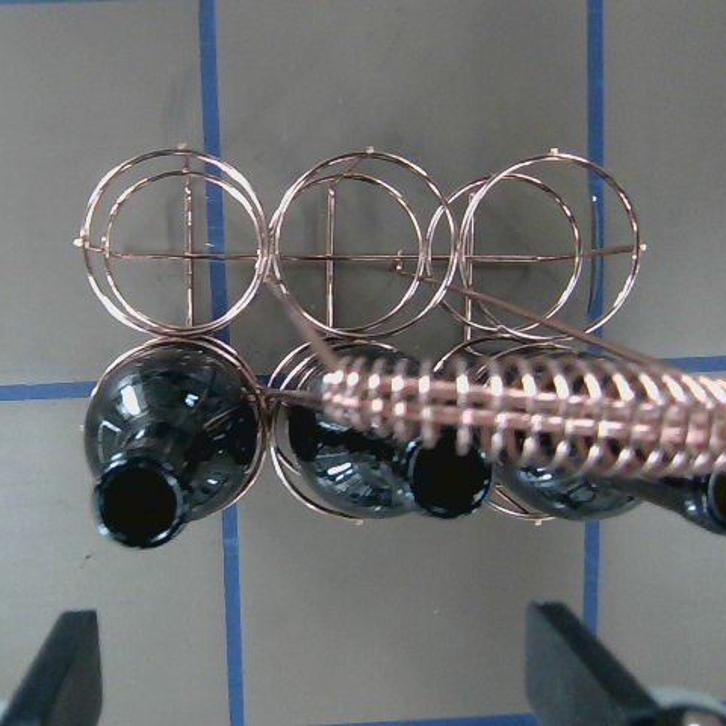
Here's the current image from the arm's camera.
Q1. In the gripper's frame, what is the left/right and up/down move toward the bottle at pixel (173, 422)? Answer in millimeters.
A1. Shift 41mm left and 31mm up.

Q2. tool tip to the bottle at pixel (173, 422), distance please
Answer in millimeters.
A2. The gap is 99mm.

